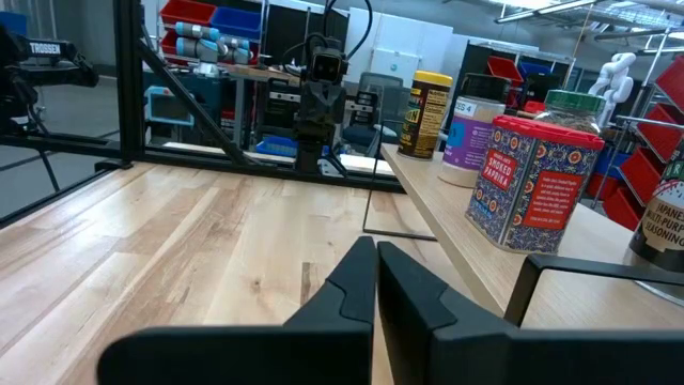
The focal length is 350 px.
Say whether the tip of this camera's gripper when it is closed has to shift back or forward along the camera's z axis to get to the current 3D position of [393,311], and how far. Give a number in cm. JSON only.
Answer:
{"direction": "back", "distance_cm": 2.8}

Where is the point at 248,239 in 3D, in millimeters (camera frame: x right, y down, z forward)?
(-133, 61, 488)

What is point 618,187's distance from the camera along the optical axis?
2798 mm

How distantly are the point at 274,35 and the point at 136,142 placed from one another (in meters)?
3.309

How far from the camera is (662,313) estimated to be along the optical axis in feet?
0.582

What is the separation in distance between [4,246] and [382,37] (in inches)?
183.00

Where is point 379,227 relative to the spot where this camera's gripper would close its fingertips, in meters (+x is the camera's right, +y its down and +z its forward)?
(0.053, 0.035, 0.482)

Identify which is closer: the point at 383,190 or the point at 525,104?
the point at 383,190

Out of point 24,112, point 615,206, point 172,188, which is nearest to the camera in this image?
point 172,188

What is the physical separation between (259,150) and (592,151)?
2.144 metres

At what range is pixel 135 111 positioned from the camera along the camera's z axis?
678 mm

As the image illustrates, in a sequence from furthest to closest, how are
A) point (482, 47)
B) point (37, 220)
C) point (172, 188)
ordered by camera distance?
point (482, 47) → point (172, 188) → point (37, 220)

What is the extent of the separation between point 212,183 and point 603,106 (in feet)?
1.983

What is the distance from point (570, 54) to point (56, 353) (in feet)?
19.505

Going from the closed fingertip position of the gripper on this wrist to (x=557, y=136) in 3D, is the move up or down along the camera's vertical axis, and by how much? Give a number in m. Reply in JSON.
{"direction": "up", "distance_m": 0.053}

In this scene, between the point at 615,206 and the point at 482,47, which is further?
the point at 482,47

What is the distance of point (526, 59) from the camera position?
450.1cm

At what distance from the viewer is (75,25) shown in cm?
414.6

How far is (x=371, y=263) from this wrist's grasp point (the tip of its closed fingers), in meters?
0.024

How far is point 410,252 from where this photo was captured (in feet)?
1.715

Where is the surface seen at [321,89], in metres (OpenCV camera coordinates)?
(-0.035, -0.174, 0.564)

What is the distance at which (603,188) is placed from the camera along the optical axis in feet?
9.927

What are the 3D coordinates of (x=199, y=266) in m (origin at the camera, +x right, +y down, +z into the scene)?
(-0.170, 0.084, 0.408)

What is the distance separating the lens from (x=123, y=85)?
0.655 meters

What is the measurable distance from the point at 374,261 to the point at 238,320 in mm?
291

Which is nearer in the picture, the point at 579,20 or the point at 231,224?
the point at 231,224

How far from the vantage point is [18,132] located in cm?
69.7
